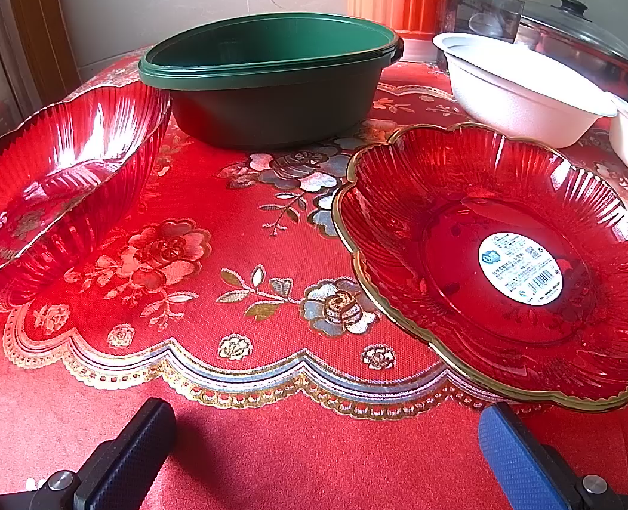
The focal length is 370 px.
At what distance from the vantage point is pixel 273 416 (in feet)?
0.364

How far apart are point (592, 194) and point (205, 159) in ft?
0.730

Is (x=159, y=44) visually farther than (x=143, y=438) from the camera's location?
Yes

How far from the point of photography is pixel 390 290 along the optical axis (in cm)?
11.5

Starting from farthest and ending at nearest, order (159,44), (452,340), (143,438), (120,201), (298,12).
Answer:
(298,12)
(159,44)
(120,201)
(452,340)
(143,438)

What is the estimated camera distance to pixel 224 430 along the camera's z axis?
0.108 metres

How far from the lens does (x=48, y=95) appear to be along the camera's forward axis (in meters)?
0.530

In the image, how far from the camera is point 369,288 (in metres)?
0.111

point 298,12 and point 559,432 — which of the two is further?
point 298,12

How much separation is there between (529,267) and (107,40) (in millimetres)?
759

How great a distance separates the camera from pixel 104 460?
0.226ft

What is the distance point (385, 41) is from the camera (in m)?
0.234

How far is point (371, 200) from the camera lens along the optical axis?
0.529 feet

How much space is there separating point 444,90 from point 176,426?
0.330 meters

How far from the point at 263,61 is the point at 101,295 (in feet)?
0.810

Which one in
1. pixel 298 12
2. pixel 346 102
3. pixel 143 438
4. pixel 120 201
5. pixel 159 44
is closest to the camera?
pixel 143 438

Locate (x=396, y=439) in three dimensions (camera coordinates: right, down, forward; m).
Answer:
(0.026, 0.058, 0.104)

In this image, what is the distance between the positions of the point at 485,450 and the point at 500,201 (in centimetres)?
13.8

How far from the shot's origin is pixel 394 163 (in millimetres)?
177

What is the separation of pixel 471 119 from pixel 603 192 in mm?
136

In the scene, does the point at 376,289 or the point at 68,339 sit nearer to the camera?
the point at 376,289

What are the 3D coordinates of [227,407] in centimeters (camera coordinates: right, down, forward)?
(-2.9, 5.0, 11.3)

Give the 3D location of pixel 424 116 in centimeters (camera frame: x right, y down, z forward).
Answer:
(8.2, -10.8, 25.9)
